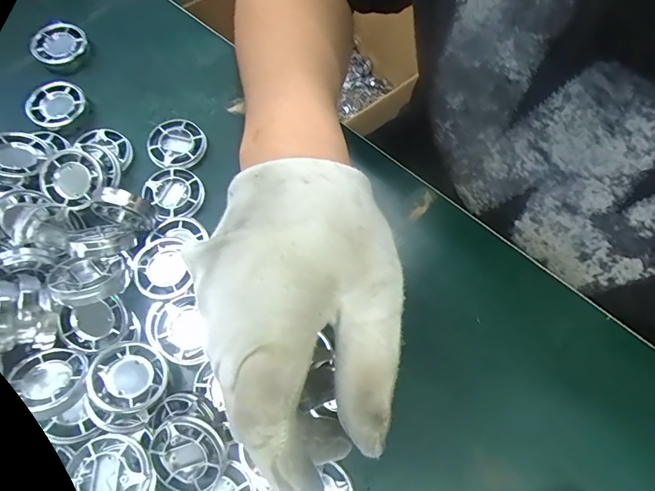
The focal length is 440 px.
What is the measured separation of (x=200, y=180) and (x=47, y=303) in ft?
0.382

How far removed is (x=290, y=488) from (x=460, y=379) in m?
0.145

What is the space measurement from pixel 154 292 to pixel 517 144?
262 mm

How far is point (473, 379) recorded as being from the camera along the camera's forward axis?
0.265 meters

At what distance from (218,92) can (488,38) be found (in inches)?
7.61

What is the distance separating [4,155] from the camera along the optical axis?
0.280 meters

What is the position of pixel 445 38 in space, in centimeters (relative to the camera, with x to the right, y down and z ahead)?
(7.6, -13.3, 28.6)

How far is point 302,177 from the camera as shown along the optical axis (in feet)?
0.605

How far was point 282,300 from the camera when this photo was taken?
0.152 meters

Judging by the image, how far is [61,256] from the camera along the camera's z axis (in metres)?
0.266

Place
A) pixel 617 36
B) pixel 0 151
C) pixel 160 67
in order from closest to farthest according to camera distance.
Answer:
1. pixel 617 36
2. pixel 0 151
3. pixel 160 67

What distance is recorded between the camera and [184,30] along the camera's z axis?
0.385m

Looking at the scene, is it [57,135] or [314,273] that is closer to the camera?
[314,273]

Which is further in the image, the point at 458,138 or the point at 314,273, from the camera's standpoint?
the point at 458,138

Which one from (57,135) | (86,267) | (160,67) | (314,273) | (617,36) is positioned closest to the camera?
(314,273)

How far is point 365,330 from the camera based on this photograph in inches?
6.54

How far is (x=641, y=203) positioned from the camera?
274 mm

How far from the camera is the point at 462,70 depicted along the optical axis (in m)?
0.295

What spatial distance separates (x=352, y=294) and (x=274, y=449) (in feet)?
0.195

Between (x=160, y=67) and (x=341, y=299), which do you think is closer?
(x=341, y=299)

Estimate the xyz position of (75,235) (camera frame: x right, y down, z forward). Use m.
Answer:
(-0.153, -0.006, 0.270)

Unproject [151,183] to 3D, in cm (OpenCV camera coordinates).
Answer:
(-11.7, -4.1, 29.5)

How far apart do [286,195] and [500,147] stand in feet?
0.689
